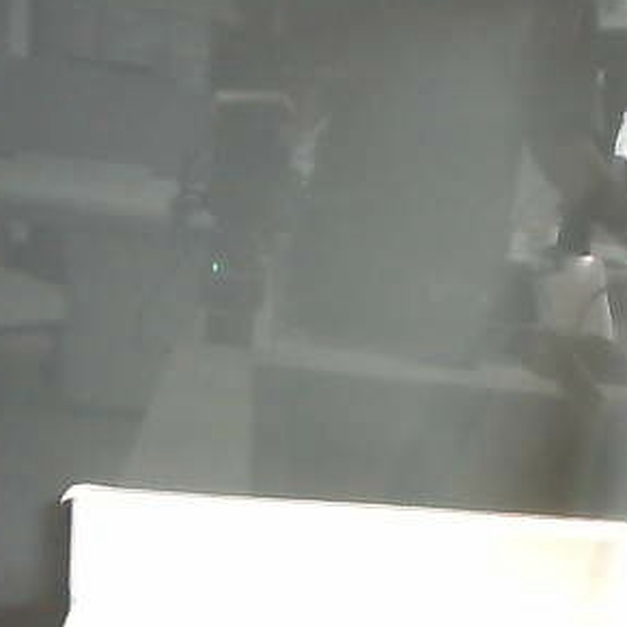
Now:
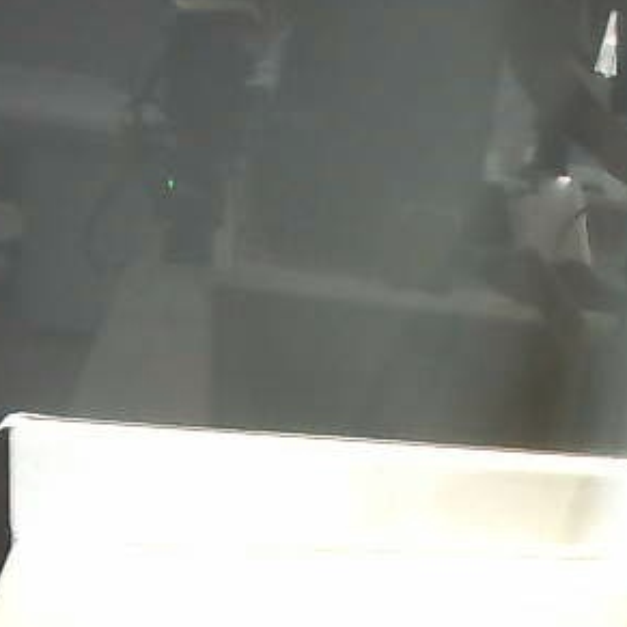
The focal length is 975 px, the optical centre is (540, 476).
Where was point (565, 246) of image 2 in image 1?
[586, 323]
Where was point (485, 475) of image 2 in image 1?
[509, 537]
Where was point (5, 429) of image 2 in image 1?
[68, 500]
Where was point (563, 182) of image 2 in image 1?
[586, 261]
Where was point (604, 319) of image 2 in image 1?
[621, 391]
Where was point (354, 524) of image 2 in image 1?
[386, 584]
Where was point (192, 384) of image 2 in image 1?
[238, 454]
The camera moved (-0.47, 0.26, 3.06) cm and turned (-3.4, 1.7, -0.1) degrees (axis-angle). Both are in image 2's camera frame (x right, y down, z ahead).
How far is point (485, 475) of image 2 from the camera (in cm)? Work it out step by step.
Same point in image 1: (509, 537)
Lens distortion: small
Corrected for the turn = (509, 537) rotated by (3.4, -1.7, 0.1) degrees = (480, 479)
Shift in x = 480 − 485 = -5 px, too small to triangulate
Depth by eye ≈ 51.7 cm
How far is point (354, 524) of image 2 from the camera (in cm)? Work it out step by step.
Same point in image 1: (386, 584)
Lens distortion: small
Corrected for the turn = (386, 584) rotated by (3.4, -1.7, 0.1) degrees = (357, 526)
Shift in x = 357 − 354 = 3 px, too small to triangulate
Depth by eye ≈ 50.9 cm
